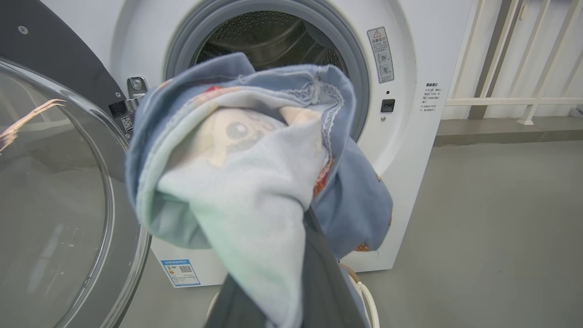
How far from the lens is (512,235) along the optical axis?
68.7 cm

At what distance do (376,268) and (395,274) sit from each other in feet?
0.196

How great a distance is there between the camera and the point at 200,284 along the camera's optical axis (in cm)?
55.2

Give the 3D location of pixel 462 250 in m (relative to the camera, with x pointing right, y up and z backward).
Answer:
(0.510, -0.272, -0.649)

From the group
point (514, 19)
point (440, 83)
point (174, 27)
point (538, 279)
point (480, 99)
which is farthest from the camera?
point (480, 99)

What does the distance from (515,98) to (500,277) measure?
1.233 m

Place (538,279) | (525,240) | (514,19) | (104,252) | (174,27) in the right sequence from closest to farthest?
(104,252)
(174,27)
(538,279)
(525,240)
(514,19)

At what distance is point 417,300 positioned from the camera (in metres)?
0.530

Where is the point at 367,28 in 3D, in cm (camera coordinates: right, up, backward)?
(11.1, 19.0, -32.0)

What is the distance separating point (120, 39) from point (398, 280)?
29.74 inches

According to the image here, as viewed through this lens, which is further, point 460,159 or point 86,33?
point 460,159

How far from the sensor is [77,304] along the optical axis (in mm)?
217

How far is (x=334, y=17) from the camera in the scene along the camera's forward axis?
30.8 centimetres

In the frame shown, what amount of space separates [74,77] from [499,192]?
1.280 m

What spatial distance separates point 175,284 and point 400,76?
66.4 centimetres

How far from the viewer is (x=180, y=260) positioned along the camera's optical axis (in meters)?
0.502

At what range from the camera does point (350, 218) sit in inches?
4.75

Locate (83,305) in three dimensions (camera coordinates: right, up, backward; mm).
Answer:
(-213, -150, -216)

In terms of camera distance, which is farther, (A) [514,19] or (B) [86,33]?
(A) [514,19]

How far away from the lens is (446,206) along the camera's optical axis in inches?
32.61

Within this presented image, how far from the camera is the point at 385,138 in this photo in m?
0.409

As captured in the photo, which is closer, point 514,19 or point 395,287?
point 395,287

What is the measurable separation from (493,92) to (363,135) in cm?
149.5
